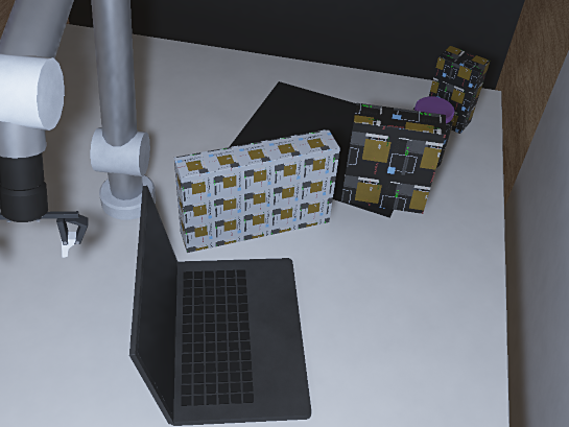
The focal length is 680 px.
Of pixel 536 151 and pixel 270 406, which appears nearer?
pixel 270 406

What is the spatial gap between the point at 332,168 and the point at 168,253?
0.33 metres

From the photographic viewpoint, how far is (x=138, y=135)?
4.012ft

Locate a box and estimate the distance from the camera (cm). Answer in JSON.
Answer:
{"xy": [459, 82], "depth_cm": 146.8}

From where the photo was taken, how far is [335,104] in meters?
1.60

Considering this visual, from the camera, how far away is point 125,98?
3.826 ft

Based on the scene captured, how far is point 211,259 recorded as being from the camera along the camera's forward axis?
124.9 centimetres

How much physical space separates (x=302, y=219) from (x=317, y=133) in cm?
17.6

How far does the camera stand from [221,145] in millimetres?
1475

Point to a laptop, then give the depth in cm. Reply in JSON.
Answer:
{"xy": [216, 334], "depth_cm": 112.0}

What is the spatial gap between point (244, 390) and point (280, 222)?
351mm

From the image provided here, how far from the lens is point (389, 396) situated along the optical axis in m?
1.07

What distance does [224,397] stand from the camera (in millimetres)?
1040

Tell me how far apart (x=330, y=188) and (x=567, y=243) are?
1.544ft

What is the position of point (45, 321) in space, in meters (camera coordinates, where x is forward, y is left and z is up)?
(1.135, 0.403, -0.181)

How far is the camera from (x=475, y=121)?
1579mm

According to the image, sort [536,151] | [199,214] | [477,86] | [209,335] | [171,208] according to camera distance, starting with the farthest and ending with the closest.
[536,151] > [477,86] > [171,208] > [199,214] > [209,335]

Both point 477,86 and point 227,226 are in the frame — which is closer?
point 227,226

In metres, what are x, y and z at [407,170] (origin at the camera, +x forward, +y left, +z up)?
(1.286, -0.231, 0.080)
